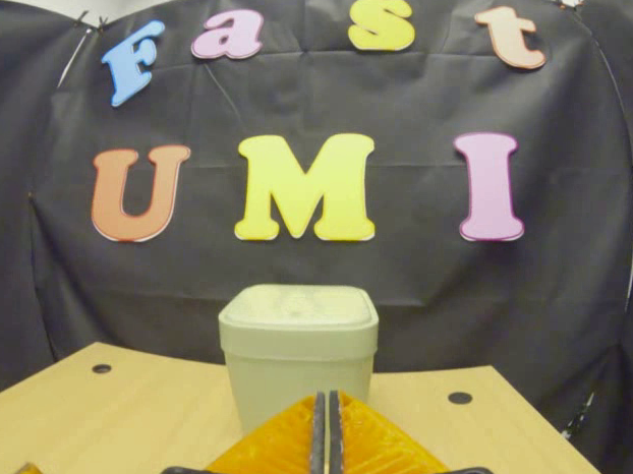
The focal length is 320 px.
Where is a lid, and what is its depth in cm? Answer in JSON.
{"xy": [298, 307], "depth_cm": 42.1}
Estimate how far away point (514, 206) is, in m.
0.684
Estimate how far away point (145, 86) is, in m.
0.726
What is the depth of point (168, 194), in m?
0.756
